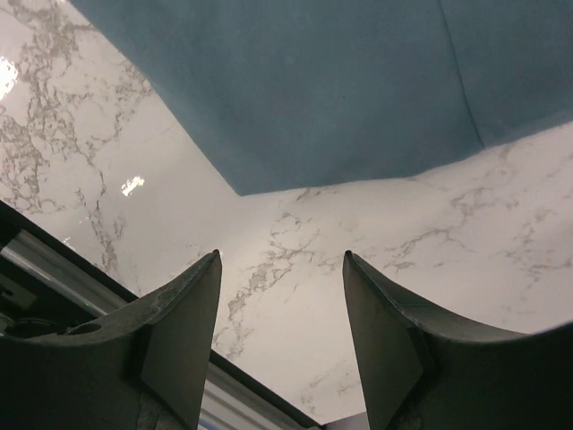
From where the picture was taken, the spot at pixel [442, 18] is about 14cm away.
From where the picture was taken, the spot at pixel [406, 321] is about 8cm away.
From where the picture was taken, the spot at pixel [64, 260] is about 25cm away.
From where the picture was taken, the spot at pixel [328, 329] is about 26cm away.
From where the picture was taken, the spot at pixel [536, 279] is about 22cm away.
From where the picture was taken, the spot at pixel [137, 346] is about 7cm away.
